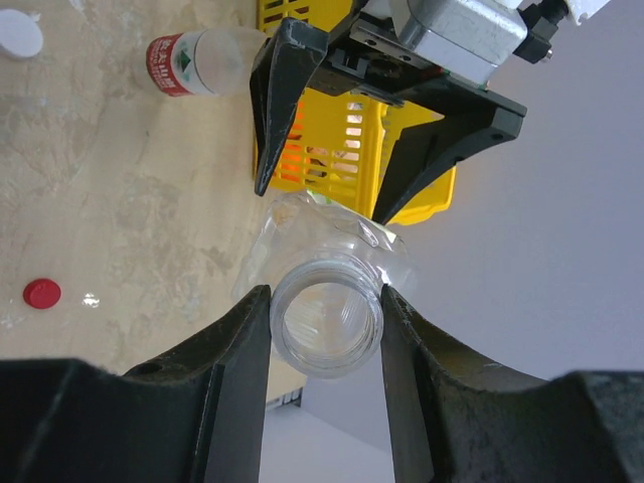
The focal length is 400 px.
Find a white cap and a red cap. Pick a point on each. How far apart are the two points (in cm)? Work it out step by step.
White cap: pixel (21, 35), depth ≈ 36.1 cm
Red cap: pixel (41, 294), depth ≈ 41.4 cm
Offset across the image ≈ 24.5 cm
Depth offset = 41.4 − 36.1 = 5.3 cm
Straight-line distance = √(offset across the image² + depth offset²) = √(24.5² + 5.3²) = 25.1 cm
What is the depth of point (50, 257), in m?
0.42
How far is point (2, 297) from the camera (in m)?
0.39
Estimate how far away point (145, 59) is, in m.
0.47
